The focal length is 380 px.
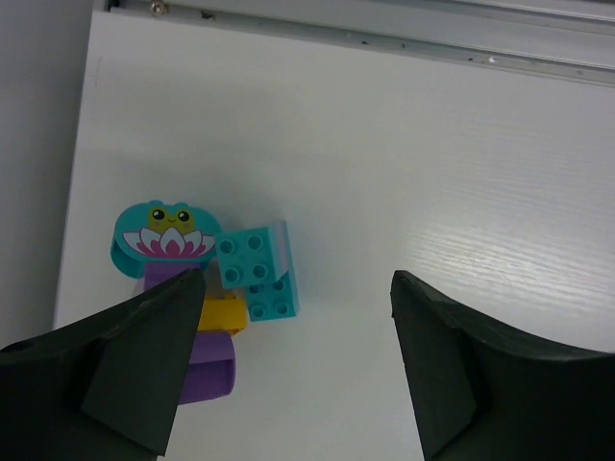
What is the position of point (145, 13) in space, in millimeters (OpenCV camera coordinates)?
(-114, -154, 258)

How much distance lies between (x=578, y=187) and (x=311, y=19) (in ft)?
0.660

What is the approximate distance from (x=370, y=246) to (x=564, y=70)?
161mm

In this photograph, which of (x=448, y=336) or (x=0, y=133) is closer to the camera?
(x=448, y=336)

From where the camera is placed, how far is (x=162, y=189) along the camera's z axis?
26.5cm

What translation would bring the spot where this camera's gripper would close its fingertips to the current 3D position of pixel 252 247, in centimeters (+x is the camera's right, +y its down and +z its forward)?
(-2.5, -1.0, 5.1)

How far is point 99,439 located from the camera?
0.078 meters

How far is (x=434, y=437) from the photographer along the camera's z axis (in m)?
0.098

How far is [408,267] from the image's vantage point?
249mm

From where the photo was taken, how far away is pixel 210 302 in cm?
22.9

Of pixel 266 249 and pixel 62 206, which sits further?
pixel 62 206

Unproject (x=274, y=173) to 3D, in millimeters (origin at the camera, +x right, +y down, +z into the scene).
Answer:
(-24, -42, 254)

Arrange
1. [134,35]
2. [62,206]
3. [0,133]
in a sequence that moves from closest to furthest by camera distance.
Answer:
1. [134,35]
2. [0,133]
3. [62,206]

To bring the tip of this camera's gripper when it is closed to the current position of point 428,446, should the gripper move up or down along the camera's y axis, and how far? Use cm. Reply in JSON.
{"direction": "down", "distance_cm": 4.2}

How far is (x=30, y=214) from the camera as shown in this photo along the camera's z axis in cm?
32.7

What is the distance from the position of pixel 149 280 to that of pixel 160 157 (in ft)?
0.328

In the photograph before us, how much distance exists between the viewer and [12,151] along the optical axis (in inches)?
11.94

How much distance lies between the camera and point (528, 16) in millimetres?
241

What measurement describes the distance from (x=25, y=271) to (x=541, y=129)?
0.426 m

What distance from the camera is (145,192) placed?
266 mm

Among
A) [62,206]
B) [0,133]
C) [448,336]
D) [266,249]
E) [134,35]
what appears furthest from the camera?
[62,206]

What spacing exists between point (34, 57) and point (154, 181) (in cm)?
16.1

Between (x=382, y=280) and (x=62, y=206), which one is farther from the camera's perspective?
(x=62, y=206)

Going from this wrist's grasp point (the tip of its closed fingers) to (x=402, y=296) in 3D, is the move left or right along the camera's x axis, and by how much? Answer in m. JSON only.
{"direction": "right", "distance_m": 0.038}

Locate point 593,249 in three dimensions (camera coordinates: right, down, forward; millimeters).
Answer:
(178, 8, 233)

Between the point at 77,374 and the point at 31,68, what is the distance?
13.26 inches

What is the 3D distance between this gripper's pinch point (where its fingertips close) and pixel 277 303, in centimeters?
9.4
